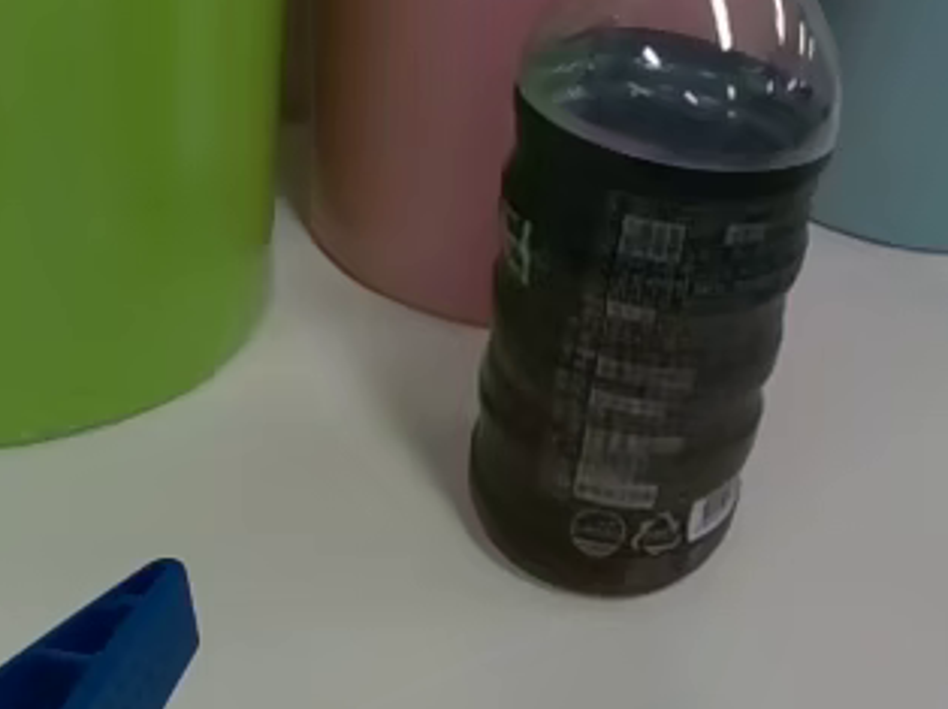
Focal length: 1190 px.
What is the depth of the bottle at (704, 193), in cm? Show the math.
Actual size ≈ 6.2 cm
Opposite edges: (519, 145), (808, 221)
Size in the image = √((808 − 519)² + (221 − 145)²) = 299 px
Distance from the camera = focal length × actual size / size in the image = 1190 × 6.2 / 299 = 24.7 cm
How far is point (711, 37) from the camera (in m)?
0.228
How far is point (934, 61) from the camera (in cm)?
42.9
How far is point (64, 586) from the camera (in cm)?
26.1
